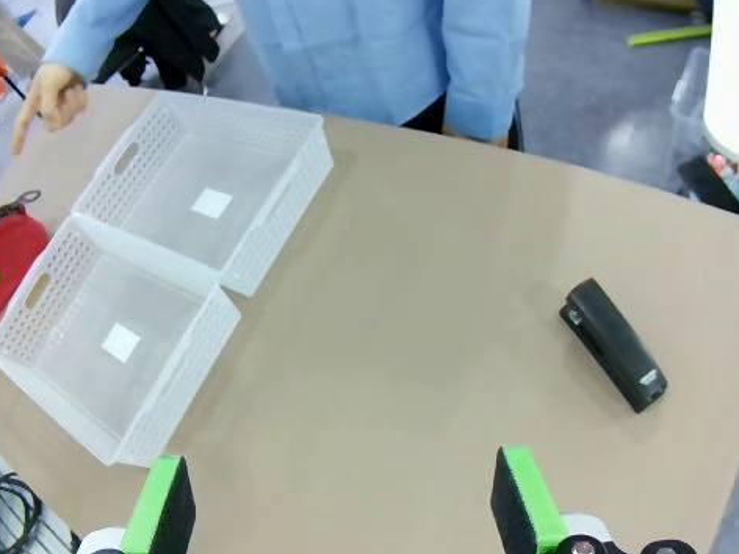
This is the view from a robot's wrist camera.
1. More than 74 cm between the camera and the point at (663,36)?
yes
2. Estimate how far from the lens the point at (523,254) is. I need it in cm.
The range from the camera to the point at (523,254) is 54.5 cm.
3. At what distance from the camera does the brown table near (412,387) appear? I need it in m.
From where the picture was taken, the brown table near (412,387) is about 0.513 m away.
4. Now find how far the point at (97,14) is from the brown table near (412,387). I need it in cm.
Taking depth into account, the brown table near (412,387) and the point at (97,14) are 59.5 cm apart.
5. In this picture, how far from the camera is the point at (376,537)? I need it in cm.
The distance from the camera to the point at (376,537) is 45.5 cm.
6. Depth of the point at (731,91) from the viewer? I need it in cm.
The point at (731,91) is at a depth of 57.3 cm.
